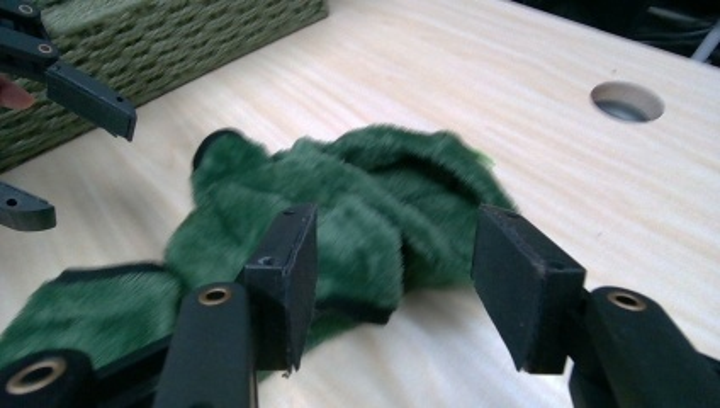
**How far is the point at (162,274) from where the picture was taken? A rough figure will do.**
17 cm

**How far is the point at (162,274) from the point at (352,311)? A rough figure will do.**
9 cm

**Compute the depth of the point at (352,311) in camera coordinates. A rough figure will do.**
14 cm

**I need the depth offset of the point at (347,277) relative to the point at (517,327), please. A rough figure will do.**
7 cm

**camera to the point at (449,130) distance pls
A rough figure will do.**
27 cm

**Tell me: the point at (491,257) or the point at (70,80), which is nearer the camera?**
The point at (491,257)

